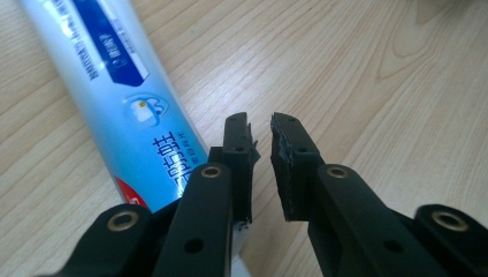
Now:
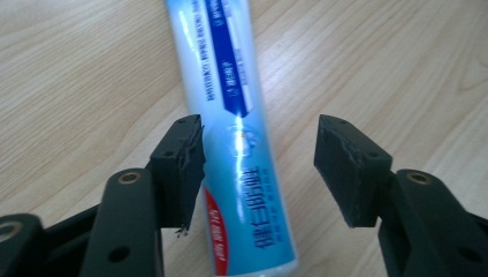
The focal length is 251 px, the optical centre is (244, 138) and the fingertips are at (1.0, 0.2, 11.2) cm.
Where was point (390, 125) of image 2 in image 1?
[312, 113]
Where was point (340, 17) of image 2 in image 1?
[259, 6]
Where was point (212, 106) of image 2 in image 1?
[98, 84]
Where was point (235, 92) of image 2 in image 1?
[122, 63]
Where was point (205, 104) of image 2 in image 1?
[89, 83]
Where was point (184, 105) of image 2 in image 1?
[67, 96]
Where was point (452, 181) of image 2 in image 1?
[376, 169]
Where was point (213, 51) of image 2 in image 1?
[84, 26]
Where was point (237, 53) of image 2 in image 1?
[115, 23]
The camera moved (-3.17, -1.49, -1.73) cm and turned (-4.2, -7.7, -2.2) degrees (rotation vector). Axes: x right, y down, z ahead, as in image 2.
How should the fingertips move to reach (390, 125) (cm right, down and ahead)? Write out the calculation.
In image 1: (312, 113)
Lens distortion: small
With the camera's turn undone = (312, 113) rotated by (4.2, 7.7, 2.2) degrees = (352, 96)
Shift in x = 352 - 390 = -38 px
Pixels from centre = 352 - 244 = 108 px
Depth = (focal length * move right - pixels from centre * move ahead) / shift = (251 * (-3.17) - 108 * (-1.73)) / (-38) = (-795.67 - (-186.84)) / (-38) = -608.83 / (-38) = 16.0 cm
Right of the camera = (x - centre x) * depth / focal length = (390 - 244) * 16.0 / 251 = 9.3 cm
Down from the camera = (y - centre y) * depth / focal length = (125 - 138) * 16.0 / 251 = -0.8 cm
From the fingertips = (right, down, depth) - fingertips = (9.3, -0.8, 16.0) - (1.0, 0.2, 11.2) = (8.3, -1.0, 4.8) cm
Is that point where the fingertips would close? no
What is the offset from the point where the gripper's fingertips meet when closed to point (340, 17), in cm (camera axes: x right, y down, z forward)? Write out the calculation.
In image 1: (259, 6)
Lens distortion: small
With the camera's turn undone = (259, 6) rotated by (4.2, 7.7, 2.2) degrees = (301, -20)
Shift in x = 301 - 340 = -39 px
Pixels from centre = 301 - 244 = 57 px
Depth = (focal length * move right - pixels from centre * move ahead) / shift = (251 * (-3.17) - 57 * (-1.73)) / (-39) = (-795.67 - (-98.61)) / (-39) = -697.06 / (-39) = 17.9 cm
Right of the camera = (x - centre x) * depth / focal length = (340 - 244) * 17.9 / 251 = 6.8 cm
Down from the camera = (y - centre y) * depth / focal length = (17 - 138) * 17.9 / 251 = -8.6 cm
From the fingertips = (right, down, depth) - fingertips = (6.8, -8.6, 17.9) - (1.0, 0.2, 11.2) = (5.8, -8.8, 6.7) cm
Is that point where the fingertips would close? no
